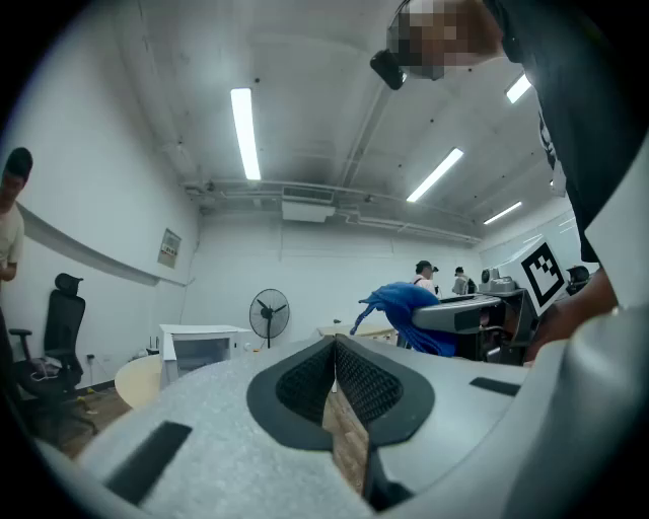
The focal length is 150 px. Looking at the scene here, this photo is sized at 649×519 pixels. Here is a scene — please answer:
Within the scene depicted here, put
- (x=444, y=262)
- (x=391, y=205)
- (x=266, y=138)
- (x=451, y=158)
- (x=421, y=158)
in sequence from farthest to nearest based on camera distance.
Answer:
(x=444, y=262)
(x=391, y=205)
(x=421, y=158)
(x=266, y=138)
(x=451, y=158)

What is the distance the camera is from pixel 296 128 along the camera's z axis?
5.899ft

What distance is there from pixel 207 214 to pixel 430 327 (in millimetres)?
3920

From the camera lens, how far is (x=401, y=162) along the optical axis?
2495 millimetres

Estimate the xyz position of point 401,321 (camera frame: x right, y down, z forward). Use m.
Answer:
(0.089, 0.077, 0.172)

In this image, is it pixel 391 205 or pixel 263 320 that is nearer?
pixel 263 320

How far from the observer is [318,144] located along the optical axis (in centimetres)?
208.6

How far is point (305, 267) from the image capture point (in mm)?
3004

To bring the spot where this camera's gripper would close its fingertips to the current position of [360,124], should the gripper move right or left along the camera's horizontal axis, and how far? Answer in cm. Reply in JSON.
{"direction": "right", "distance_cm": 45.0}

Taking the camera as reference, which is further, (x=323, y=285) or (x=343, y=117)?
(x=323, y=285)

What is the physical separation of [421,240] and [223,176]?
16.311ft

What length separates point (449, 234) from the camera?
3.717m

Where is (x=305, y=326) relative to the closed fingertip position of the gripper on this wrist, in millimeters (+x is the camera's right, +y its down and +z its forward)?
(-432, 1187, 2558)

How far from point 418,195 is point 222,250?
3.780 m

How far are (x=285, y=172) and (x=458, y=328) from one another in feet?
10.135

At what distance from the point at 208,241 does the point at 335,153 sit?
2916 mm

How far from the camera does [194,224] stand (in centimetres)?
243.7

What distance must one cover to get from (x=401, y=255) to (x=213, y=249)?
422.1cm

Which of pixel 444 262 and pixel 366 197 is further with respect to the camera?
pixel 444 262

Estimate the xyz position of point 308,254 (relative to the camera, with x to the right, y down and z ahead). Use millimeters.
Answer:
(-407, -94, 3095)

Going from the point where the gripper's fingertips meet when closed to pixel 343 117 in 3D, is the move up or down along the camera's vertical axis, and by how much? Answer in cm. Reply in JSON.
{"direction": "up", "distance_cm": 204.4}

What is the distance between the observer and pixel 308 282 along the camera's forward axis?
9.606 ft

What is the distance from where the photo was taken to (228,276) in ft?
8.379

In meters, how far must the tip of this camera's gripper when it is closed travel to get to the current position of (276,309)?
2.591

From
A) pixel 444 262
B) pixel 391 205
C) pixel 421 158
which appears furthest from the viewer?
pixel 444 262

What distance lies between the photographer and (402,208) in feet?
12.024

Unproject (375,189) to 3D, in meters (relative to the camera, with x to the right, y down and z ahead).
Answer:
(1.050, -1.586, 3.189)
